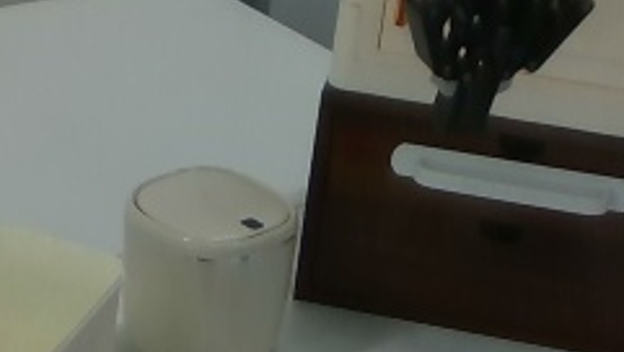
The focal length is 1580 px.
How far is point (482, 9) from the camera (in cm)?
96.7
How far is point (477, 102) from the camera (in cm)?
103.3
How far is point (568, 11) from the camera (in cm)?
99.8
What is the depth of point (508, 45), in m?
0.996
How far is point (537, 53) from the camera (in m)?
1.011
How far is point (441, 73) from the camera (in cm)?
98.8
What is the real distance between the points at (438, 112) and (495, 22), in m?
0.074
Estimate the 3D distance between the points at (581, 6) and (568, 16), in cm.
1.0
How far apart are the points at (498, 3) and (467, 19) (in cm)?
2.3
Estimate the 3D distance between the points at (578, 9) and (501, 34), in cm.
5.1
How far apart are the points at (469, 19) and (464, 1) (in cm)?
1.5
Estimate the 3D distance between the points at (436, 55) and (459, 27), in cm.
3.1
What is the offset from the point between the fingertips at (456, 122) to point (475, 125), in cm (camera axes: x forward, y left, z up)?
-0.2, -1.2, -0.2
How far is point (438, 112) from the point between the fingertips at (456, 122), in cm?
2.6
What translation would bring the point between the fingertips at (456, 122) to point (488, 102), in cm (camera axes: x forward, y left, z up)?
-1.6, -1.8, 1.1
